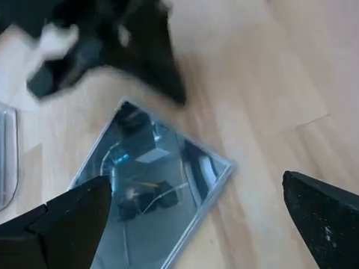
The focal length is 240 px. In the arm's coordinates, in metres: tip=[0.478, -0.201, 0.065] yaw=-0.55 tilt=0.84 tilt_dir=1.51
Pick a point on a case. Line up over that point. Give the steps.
Case: pixel (149, 186)
Where the gripper would land: (233, 196)
Gap right in the image ≈ -0.068 m
Gap up in the image ≈ 0.012 m
Image right, in the arm's axes = (cos(yaw), sin(yaw)) = (cos(-0.55), sin(-0.55)) = (0.853, -0.523)
Image up, in the arm's axes = (-sin(yaw), cos(yaw)) = (0.523, 0.853)
Move = gap right * image right + gap up * image up = -0.068 * (0.853, -0.523) + 0.012 * (0.523, 0.853) = (-0.052, 0.046) m
Goal = tip + move = (0.478, -0.201) + (-0.052, 0.046) = (0.426, -0.155) m
Length of the move = sqrt((-0.052)^2 + 0.046^2) = 0.069 m
Lined up before moving (within 0.02 m)? 0.069 >= 0.02, so no
